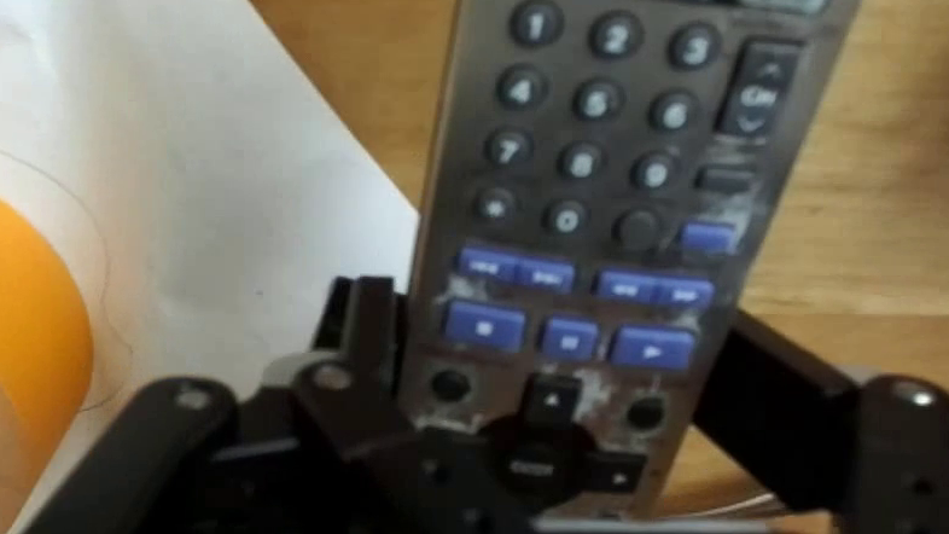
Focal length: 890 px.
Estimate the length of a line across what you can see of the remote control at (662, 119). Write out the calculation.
Real span ≈ 5.0 cm
Edges: (454, 35), (789, 171)
Apparent span = √((789 − 454)² + (171 − 35)²) = 362 px
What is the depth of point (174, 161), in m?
0.23
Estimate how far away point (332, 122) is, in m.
0.23
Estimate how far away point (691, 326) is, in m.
0.14
